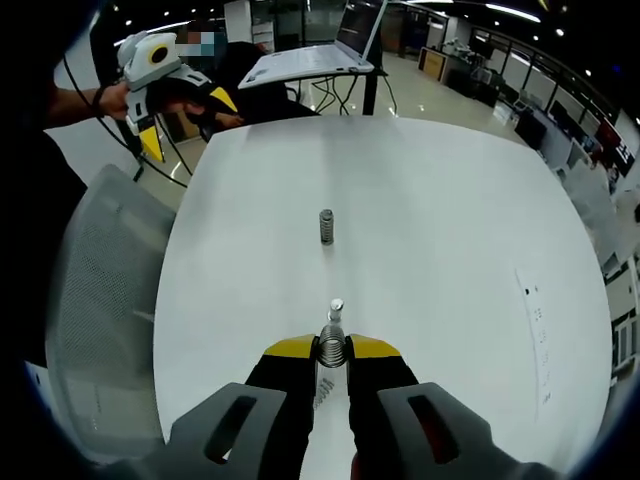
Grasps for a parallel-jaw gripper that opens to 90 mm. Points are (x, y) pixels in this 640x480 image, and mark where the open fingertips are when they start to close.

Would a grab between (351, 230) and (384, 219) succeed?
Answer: No

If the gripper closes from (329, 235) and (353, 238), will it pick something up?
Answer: No

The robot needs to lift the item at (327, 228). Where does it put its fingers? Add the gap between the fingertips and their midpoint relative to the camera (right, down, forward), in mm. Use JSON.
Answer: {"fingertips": [[311, 230], [341, 230]], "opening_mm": 36, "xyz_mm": [-2, -17, 252]}

